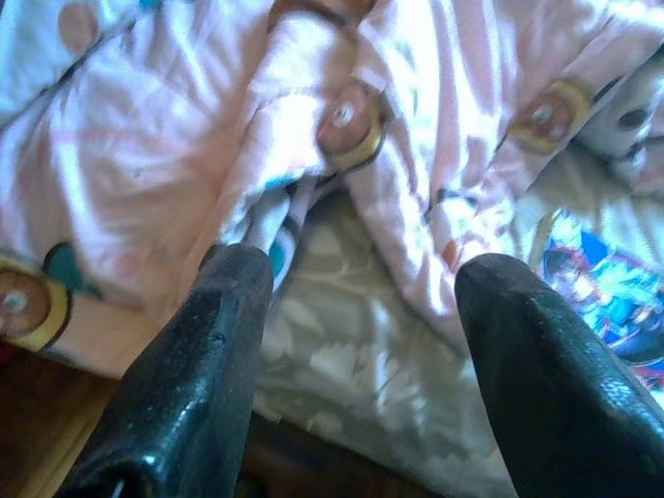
Measured in 3D, the distance from the spot at (550, 48) to the spot at (545, 66) is 1.6 centimeters.
The spot at (550, 48) appears at a camera distance of 34.6 centimeters.
The spot at (603, 225) and the spot at (343, 249) sit about 26.2 centimeters from each other.
The picture puts the spot at (417, 251) at a depth of 30.0 centimeters.
The distance from the camera to the spot at (343, 249) is 30.8 centimeters.
The straight-line distance between the spot at (400, 313) and the spot at (181, 71) is 24.4 centimeters.
The scene depth at the spot at (603, 225) is 39.2 centimeters.
The distance between the lens and the spot at (400, 313) is 30.9 centimeters.
